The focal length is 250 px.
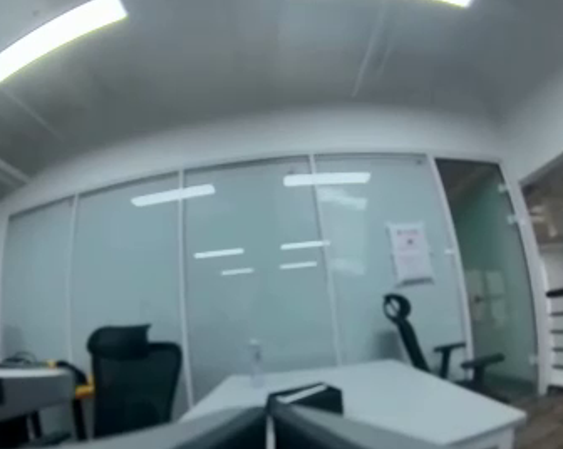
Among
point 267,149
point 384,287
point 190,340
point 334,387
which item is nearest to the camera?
point 334,387

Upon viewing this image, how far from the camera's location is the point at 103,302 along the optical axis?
1701 mm

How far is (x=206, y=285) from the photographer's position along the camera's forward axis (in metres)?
1.750

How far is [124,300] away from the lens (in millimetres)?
1707

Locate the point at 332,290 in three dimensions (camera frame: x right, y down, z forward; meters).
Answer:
(0.373, 0.465, 1.737)

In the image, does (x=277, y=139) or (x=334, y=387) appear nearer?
(x=334, y=387)

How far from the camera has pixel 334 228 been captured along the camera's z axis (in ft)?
6.288

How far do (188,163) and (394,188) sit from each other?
175.3 cm

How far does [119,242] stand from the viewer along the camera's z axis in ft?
6.219

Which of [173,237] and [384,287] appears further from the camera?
[173,237]

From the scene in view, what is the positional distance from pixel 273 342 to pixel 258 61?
2612 mm

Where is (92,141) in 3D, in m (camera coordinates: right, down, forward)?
(-1.983, -0.989, 2.339)

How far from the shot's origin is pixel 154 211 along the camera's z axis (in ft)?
6.527

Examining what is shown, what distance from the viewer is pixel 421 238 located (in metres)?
1.887

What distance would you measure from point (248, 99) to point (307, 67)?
70.6 cm

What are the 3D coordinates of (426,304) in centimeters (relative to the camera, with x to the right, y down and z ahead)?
(111.4, 55.9, 169.9)

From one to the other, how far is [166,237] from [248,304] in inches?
33.88

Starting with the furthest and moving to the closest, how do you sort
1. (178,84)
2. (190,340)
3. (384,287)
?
(178,84)
(384,287)
(190,340)

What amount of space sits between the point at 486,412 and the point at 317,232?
5.092 feet

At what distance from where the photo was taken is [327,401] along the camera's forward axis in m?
0.601

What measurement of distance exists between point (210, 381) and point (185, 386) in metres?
0.199

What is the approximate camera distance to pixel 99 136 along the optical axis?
2.357m

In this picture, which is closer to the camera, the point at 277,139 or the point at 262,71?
the point at 277,139
